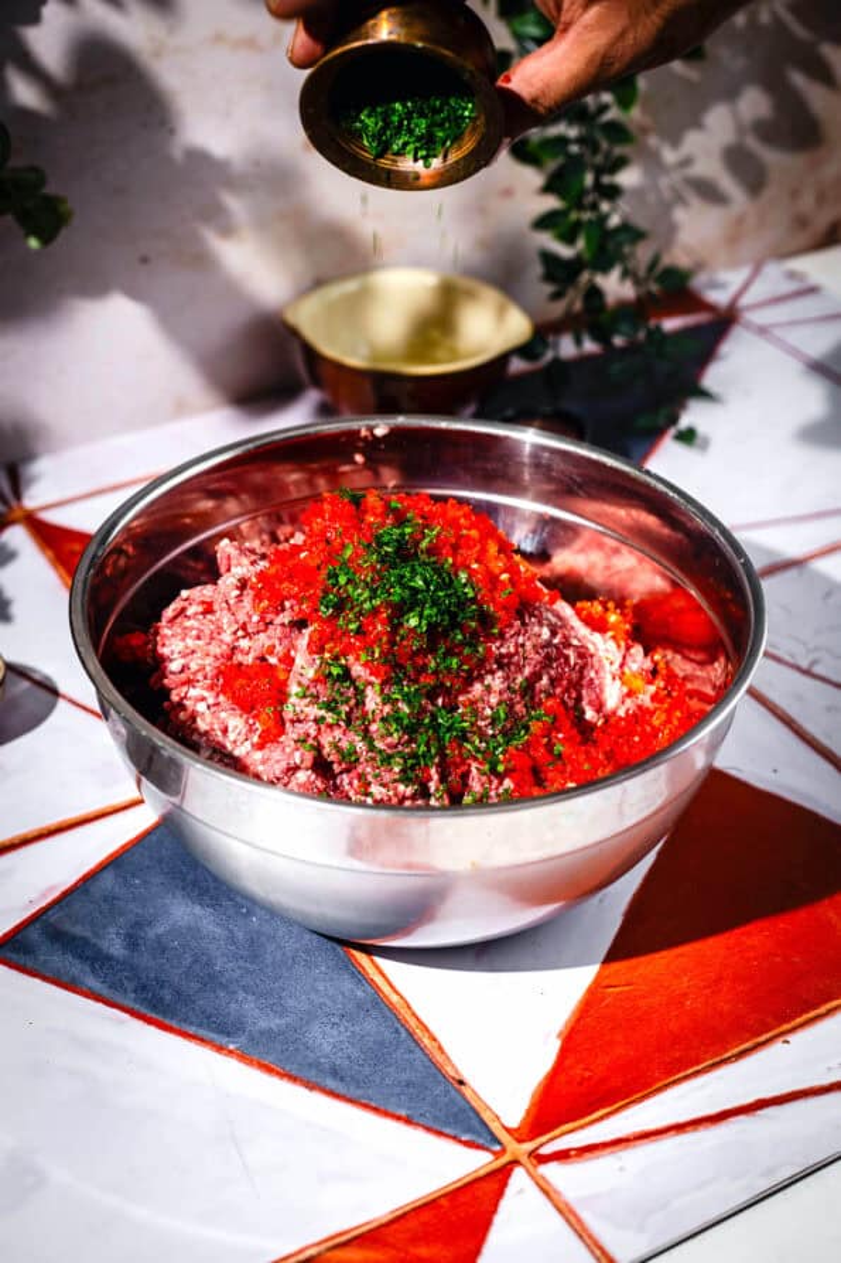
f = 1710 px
**Question:** I want to know how far the brass bowl rim at (399, 365) is from the brass bowl at (404, 338). I need it in inches. A rough figure will do.
**Answer:** approximately 3 inches

**Question:** Depth to the brass bowl at (404, 338), please. I need it in inches. A rough figure will do.
**Answer:** approximately 40 inches

**Question:** The brass bowl rim at (399, 365) — real length, in inches? A rough figure will do.
**Answer:** approximately 5 inches

**Question:** What's the depth of the brass bowl rim at (399, 365) in this frame, in inches? A rough figure will do.
**Answer:** approximately 37 inches

**Question:** Estimate the actual length of the brass bowl at (404, 338). I need it in inches. A rough figure will do.
**Answer:** approximately 5 inches

